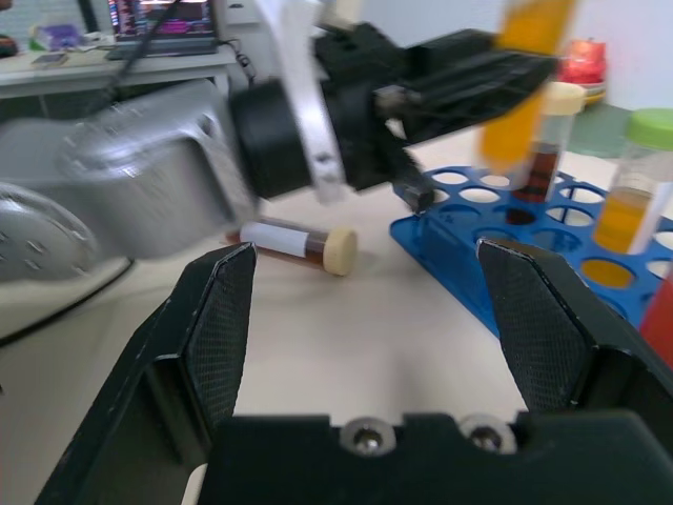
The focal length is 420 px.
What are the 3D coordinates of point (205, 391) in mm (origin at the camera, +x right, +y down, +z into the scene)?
(-21, 23, 67)

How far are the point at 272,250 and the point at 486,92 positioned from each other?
0.194 metres

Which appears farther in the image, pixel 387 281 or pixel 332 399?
pixel 387 281

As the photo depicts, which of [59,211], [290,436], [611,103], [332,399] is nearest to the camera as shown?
[290,436]

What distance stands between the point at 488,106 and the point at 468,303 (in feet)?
0.432

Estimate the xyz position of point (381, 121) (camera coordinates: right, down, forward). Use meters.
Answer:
(0.019, -0.052, 0.167)

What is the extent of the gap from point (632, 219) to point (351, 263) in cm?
16.8

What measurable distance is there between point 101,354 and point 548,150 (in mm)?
299

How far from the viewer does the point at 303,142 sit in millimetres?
160

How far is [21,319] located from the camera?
10.03 inches

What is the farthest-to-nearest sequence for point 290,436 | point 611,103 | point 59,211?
point 611,103, point 59,211, point 290,436

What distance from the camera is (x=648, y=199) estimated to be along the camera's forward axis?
224 mm

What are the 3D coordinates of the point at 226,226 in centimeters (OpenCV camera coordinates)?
(-4.4, -1.0, 17.2)

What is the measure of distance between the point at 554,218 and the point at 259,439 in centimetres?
28.0

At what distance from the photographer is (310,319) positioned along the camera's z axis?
0.250 m

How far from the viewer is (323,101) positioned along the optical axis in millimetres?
156

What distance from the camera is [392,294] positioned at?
0.271m

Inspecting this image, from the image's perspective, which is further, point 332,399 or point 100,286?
point 100,286

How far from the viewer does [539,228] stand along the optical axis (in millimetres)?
264

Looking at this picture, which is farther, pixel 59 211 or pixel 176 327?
pixel 59 211

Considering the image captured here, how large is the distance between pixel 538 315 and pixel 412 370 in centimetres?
15.0

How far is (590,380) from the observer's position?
65mm

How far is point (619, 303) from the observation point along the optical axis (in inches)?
8.05
